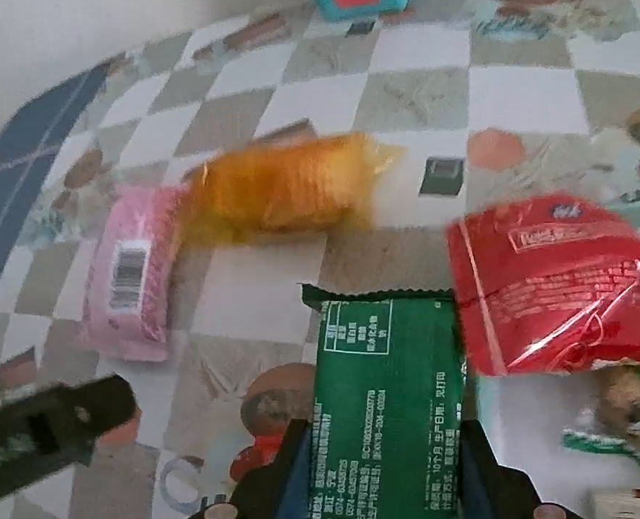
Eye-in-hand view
Does the spot at [455, 461] appear deeper in the image than the spot at [553, 105]?
No
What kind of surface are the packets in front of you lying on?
They are on a surface with a checkered grey and white pattern and printed pictures.
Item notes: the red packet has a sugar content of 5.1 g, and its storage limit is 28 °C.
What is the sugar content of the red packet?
5.1 g
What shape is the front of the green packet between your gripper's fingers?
Rectangular
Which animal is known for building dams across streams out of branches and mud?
Beavers are known for building dams from branches and mud.
Taking the green packet at [384, 420] as the reference, how far behind it is the spot at [510, 175] in depth? Answer in millimeters. A rough figure will do.
95
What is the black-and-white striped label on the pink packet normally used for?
Scanning to identify the product
